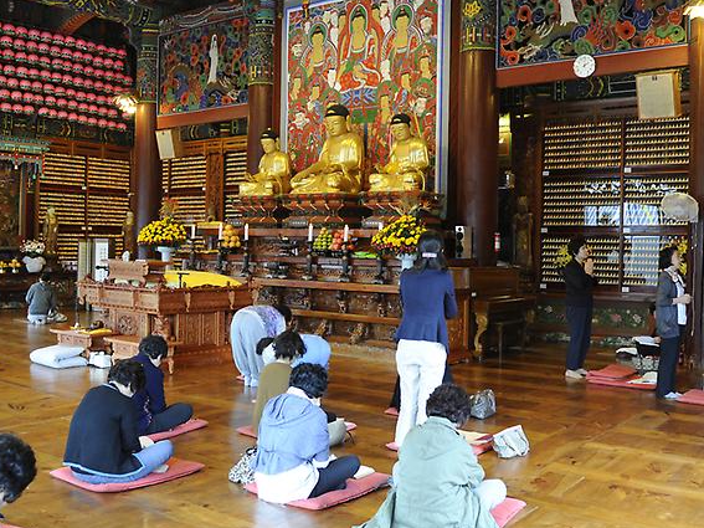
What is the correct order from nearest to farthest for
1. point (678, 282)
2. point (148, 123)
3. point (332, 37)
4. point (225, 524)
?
point (225, 524), point (678, 282), point (332, 37), point (148, 123)

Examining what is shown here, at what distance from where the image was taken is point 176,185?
1331 cm

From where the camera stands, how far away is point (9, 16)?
515 inches

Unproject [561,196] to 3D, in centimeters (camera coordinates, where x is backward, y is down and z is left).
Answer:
(-977, -82, -257)

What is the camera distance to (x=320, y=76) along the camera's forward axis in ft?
33.8

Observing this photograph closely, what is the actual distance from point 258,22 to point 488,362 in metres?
5.72

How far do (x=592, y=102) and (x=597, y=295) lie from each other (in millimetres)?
2289

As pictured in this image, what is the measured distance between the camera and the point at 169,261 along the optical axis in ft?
30.5

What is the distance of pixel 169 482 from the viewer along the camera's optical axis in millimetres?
3898

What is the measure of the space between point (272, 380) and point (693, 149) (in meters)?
4.74

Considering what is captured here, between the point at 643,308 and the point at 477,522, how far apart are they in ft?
21.7

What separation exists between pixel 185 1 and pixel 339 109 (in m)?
3.97

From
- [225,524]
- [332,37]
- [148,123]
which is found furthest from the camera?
[148,123]

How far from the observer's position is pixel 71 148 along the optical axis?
45.5 ft

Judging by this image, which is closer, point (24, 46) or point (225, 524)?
point (225, 524)

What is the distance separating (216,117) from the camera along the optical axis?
1137 centimetres

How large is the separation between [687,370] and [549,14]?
12.5ft

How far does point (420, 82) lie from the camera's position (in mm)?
9391

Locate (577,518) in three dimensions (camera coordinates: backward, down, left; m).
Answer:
(-3.42, 1.08, -0.96)

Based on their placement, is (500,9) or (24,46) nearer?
(500,9)

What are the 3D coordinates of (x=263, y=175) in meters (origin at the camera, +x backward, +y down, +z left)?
(-9.91, -1.09, 1.08)

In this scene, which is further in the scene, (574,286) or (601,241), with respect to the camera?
(601,241)

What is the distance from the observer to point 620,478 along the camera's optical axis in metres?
3.99
